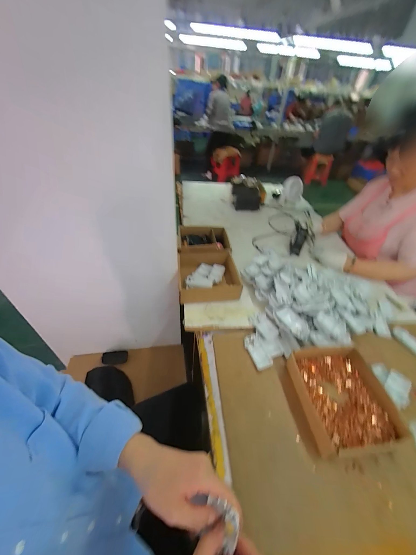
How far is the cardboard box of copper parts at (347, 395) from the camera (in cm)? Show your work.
Opposite edges: (317, 347), (360, 456)
Physical size: about 27.4 cm
Apparent size = sqrt((360 - 317)^2 + (456 - 347)^2) = 117 px
Focal length: about 220 px
Depth = focal length * physical size / apparent size = 220 * 27.4 / 117 = 51.5 cm
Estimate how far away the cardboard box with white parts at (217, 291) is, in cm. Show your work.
Opposite edges: (178, 276), (240, 276)
Physical size: about 21.9 cm
Apparent size = 240 - 178 = 62 px
Depth = focal length * physical size / apparent size = 220 * 21.9 / 62 = 77.7 cm
